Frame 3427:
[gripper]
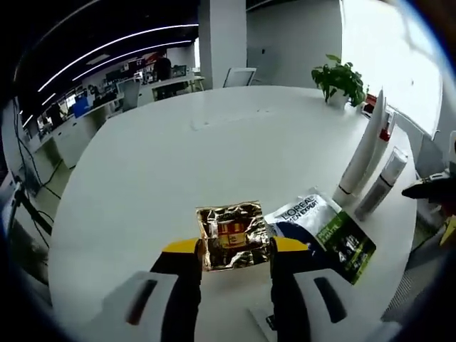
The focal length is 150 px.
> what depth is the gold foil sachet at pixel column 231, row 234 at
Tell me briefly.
I'd estimate 0.120 m.
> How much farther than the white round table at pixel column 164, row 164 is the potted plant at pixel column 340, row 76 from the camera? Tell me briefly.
0.268 m farther.
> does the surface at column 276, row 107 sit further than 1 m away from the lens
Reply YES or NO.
NO
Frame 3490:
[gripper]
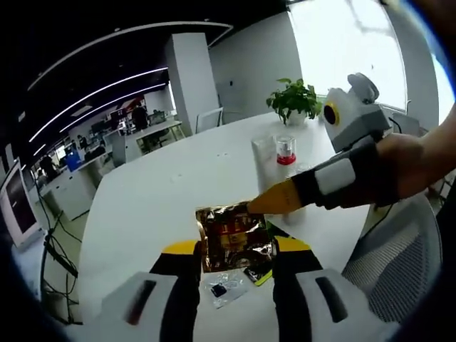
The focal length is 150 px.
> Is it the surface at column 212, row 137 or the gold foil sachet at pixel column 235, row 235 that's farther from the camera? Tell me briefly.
Farther: the surface at column 212, row 137
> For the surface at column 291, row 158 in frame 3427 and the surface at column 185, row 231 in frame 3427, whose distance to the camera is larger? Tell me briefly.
The more distant is the surface at column 291, row 158 in frame 3427.
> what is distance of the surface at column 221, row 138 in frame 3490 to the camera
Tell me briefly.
The surface at column 221, row 138 in frame 3490 sits about 0.944 m away.
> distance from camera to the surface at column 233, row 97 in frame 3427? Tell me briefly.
Its depth is about 0.691 m.
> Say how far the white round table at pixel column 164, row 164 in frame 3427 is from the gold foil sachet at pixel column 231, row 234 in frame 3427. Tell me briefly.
0.227 m
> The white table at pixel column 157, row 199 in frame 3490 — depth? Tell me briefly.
Depth: 0.466 m.
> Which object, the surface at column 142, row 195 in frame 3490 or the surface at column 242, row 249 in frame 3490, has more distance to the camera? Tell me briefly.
The surface at column 142, row 195 in frame 3490 lies farther out.
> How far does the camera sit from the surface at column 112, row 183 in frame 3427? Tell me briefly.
Its depth is about 0.246 m.
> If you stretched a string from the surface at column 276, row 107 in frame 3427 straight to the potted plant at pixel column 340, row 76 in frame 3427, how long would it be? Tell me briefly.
0.518 m
